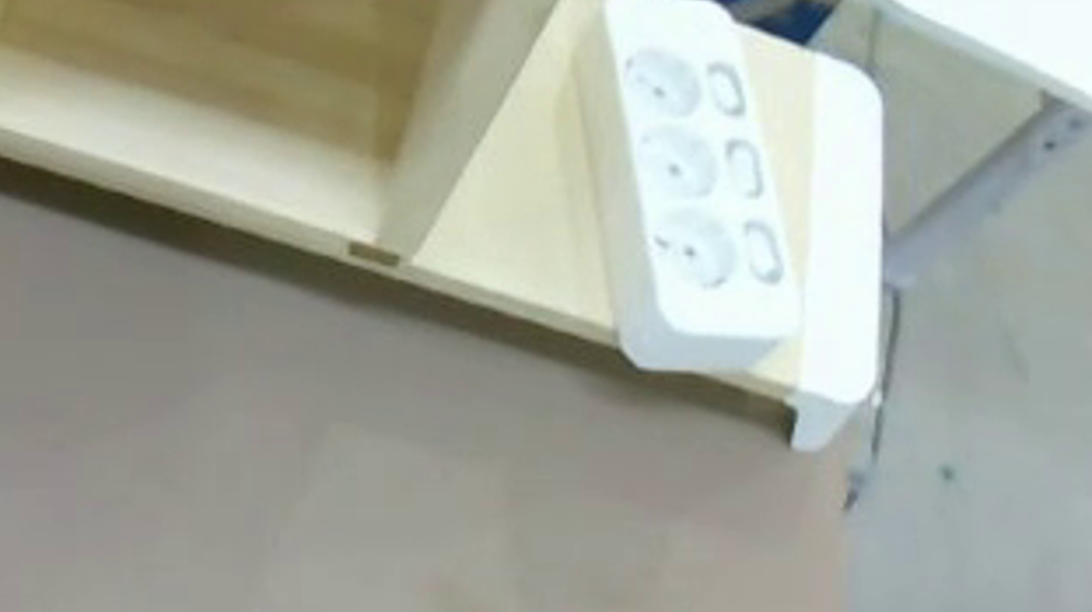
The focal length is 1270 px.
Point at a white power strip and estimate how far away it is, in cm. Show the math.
Position in the image: (691, 162)
Opposite edges: (599, 191), (769, 167)
Size in the image = sqrt((769 - 599)**2 + (191 - 167)**2) = 172 px
Actual size ~ 7.9 cm
Distance from the camera = focal length * actual size / size in the image = 1270 * 7.9 / 172 = 58.3 cm
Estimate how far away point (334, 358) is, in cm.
56.6
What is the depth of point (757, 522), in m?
0.576
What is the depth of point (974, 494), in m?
1.690
